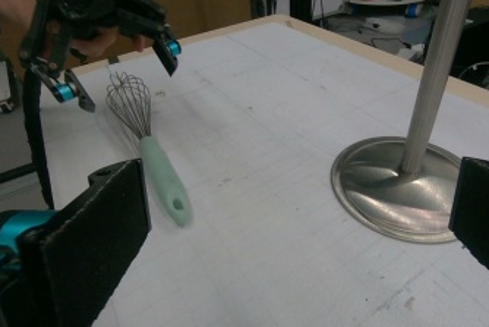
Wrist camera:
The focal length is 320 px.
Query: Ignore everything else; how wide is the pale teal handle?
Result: 2.4 cm
